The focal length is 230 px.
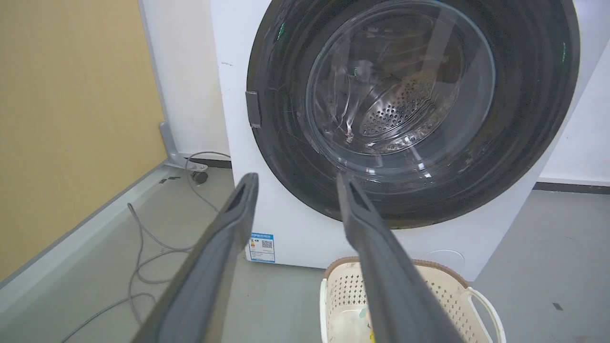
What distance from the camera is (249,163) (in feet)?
1.60

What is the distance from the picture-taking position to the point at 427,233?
20.73 inches

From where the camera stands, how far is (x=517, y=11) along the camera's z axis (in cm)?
28.7

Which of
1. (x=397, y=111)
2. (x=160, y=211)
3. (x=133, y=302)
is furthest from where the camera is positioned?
(x=160, y=211)

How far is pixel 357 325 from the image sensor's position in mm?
526

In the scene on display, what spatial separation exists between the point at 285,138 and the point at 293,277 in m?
0.42

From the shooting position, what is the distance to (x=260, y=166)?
0.49m

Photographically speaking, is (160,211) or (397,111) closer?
(397,111)

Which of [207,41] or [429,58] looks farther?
[207,41]

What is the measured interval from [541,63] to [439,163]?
0.21 meters

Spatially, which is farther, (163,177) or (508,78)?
(163,177)

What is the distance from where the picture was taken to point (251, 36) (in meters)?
0.37

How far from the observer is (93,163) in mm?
754

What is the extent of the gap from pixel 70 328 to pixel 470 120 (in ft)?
3.21

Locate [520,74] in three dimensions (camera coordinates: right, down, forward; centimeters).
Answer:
(32.0, -13.3, 32.5)

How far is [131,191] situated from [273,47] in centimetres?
94.2

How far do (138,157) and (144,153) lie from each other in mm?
33

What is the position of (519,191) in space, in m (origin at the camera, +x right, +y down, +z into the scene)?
(0.434, 0.052, 0.447)

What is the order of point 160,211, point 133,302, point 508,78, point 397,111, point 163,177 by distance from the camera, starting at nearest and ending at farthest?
1. point 508,78
2. point 397,111
3. point 133,302
4. point 160,211
5. point 163,177

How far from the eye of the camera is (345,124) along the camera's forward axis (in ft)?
1.55

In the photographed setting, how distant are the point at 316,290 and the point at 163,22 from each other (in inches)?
43.99

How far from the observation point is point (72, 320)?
53.4 cm

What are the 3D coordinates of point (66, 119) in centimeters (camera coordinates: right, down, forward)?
(-69.5, -13.6, 66.1)
